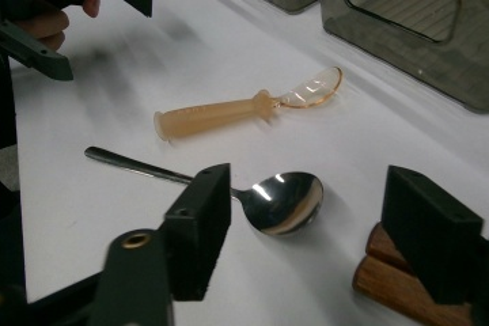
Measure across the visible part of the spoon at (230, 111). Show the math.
True size ≈ 12.7 cm
Opposite edges: (157, 131), (338, 84)
Size in pixels = √((338 - 157)² + (131 - 84)²) = 187 px
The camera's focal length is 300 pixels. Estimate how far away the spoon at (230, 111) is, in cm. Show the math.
Distance = focal length · true size / size in pixels = 300 · 12.7 / 187 = 20.4 cm
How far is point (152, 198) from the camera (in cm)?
18.1
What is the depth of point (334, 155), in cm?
17.1
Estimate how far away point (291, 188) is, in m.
0.146
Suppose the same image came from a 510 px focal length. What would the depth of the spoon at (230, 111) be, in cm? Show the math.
Distance = focal length · true size / size in pixels = 510 · 12.7 / 187 = 34.6 cm
